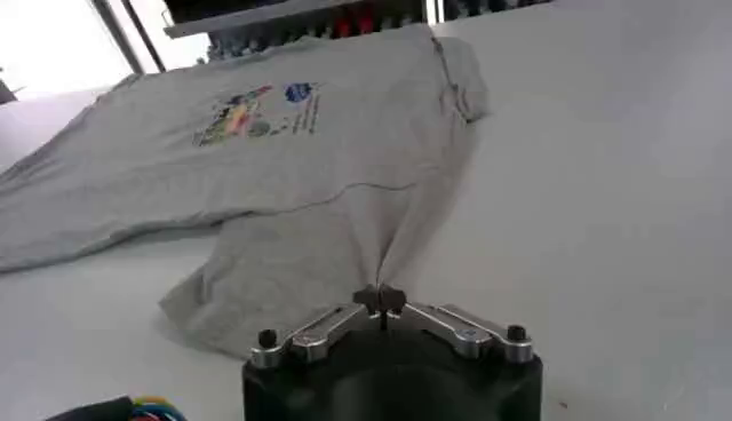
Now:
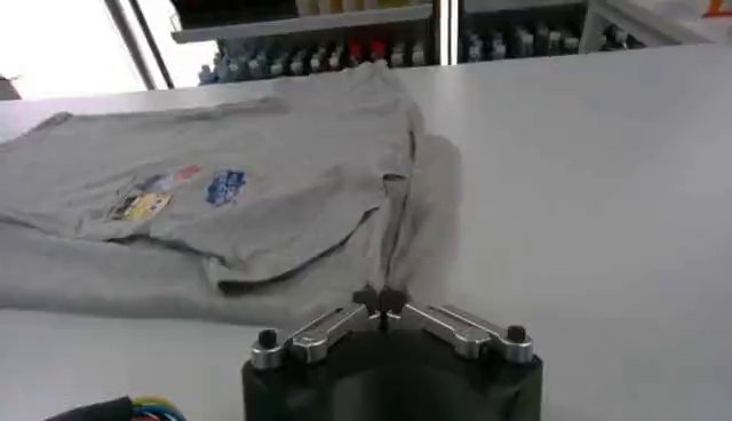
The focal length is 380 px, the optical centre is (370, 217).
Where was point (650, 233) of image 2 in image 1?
[612, 139]
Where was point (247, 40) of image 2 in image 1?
[238, 31]
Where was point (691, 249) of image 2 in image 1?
[646, 147]
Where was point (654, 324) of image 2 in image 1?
[612, 202]
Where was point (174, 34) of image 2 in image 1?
[167, 30]
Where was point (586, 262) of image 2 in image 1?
[557, 165]
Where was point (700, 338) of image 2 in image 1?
[649, 207]
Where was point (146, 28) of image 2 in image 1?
[140, 25]
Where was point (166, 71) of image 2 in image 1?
[163, 66]
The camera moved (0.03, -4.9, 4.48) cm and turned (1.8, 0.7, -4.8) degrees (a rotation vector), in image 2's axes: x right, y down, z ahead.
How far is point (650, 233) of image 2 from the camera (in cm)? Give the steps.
In image 1: (612, 139)
Lens distortion: small
With the camera's turn undone = (612, 139) rotated by (-1.8, -0.7, 4.8) degrees = (609, 172)
Disparity in y = 172 - 233 = -61 px
Pixels from centre = 172 - 217 = -45 px
Depth = (focal length · move down - pixels from centre · move ahead) / disparity = (380 · (-4.9) - (-45) · 4.48) / (-61) = (-1862 - (-201.6)) / (-61) = -1660.4 / (-61) = 27.2 cm
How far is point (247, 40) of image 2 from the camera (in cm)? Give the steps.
In image 1: (238, 31)
Lens distortion: small
With the camera's turn undone = (238, 31) rotated by (-1.8, -0.7, 4.8) degrees = (250, 34)
Disparity in y = 34 - 40 = -6 px, too small to triangulate
Depth ≈ 148.8 cm
